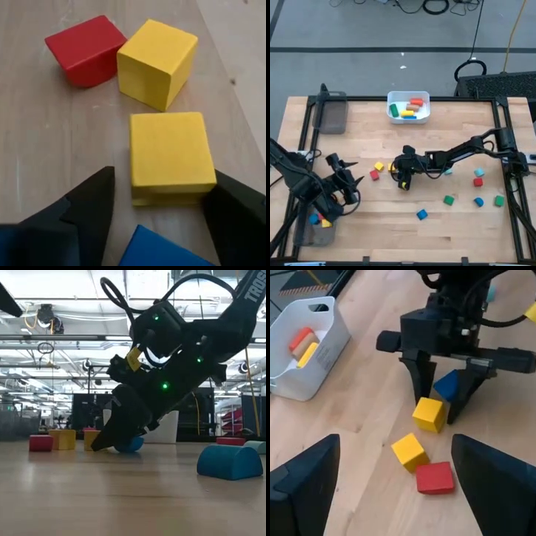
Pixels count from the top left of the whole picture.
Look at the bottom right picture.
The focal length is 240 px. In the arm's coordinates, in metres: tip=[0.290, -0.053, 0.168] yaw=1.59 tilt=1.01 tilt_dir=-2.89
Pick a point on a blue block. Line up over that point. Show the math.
Blue block: pixel (446, 387)
Spot straight below the gripper: (442, 518)
Gap right in the picture ≈ 0.034 m
Gap up in the picture ≈ 0.150 m
Picture right, in the arm's axes = (cos(yaw), sin(yaw)) = (cos(1.59), sin(1.59)) = (-0.019, 1.000)
Picture up, in the arm's axes = (-sin(yaw), cos(yaw)) = (-1.000, -0.019)
Move = gap right * picture right + gap up * picture up = 0.034 * (-0.019, 1.000) + 0.150 * (-1.000, -0.019) = (-0.151, 0.031) m
Goal = tip + move = (0.290, -0.053) + (-0.151, 0.031) = (0.139, -0.022) m
Distance to move = sqrt((-0.151)^2 + 0.031^2) = 0.154 m
Already lined up (within 0.02 m)? 0.154 >= 0.02, so no
